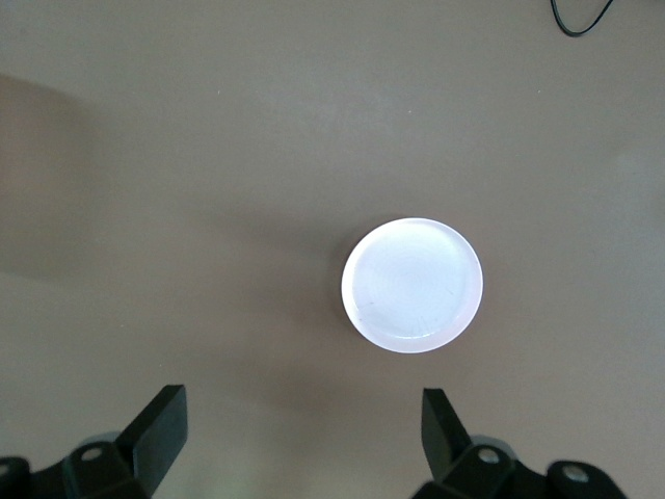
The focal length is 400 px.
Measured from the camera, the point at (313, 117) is 51 centimetres away.
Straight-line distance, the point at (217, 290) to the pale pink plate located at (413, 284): 27 centimetres.
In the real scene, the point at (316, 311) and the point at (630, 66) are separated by 50 centimetres, point to point.
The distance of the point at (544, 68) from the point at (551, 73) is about 1 centimetre.
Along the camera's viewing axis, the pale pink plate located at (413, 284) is 54 centimetres out.
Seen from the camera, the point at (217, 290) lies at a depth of 56 centimetres.
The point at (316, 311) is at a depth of 56 centimetres.
